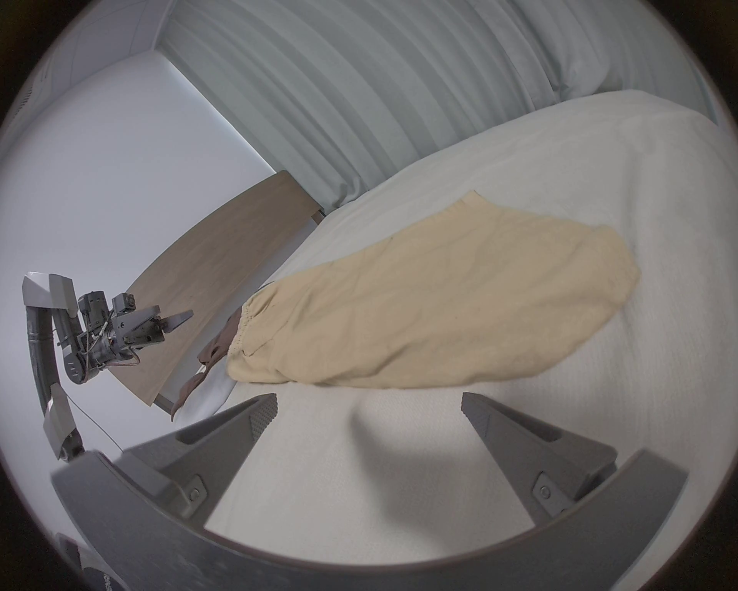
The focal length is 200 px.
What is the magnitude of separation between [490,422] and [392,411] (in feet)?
0.223

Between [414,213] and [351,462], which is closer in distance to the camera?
[351,462]

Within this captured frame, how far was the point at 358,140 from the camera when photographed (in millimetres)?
943

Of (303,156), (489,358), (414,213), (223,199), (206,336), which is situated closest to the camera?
(489,358)

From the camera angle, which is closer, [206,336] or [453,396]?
[453,396]

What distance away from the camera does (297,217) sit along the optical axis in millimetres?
1208

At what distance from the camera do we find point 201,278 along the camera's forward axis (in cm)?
77.3

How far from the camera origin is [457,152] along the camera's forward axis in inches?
22.01

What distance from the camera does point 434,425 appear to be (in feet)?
0.311

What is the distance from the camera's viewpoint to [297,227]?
3.928 feet

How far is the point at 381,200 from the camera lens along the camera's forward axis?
636 mm

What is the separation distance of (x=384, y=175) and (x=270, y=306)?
1.049 m

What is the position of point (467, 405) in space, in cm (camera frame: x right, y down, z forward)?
(4.7, 5.2, 8.2)

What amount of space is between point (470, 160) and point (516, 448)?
1.848 ft

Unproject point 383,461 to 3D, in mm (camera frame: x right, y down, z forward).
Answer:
(9, 96, 96)

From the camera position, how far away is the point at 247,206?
986 mm

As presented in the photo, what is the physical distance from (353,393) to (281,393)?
0.118 meters

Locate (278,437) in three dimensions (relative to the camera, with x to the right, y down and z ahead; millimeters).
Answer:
(-89, 140, 162)

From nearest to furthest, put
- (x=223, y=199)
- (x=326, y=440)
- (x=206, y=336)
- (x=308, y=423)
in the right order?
(x=326, y=440) → (x=308, y=423) → (x=206, y=336) → (x=223, y=199)

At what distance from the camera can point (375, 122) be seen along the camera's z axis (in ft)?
2.693

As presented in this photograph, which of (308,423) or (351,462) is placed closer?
(351,462)

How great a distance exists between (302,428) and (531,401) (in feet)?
0.569

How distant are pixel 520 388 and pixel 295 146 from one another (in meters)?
1.453
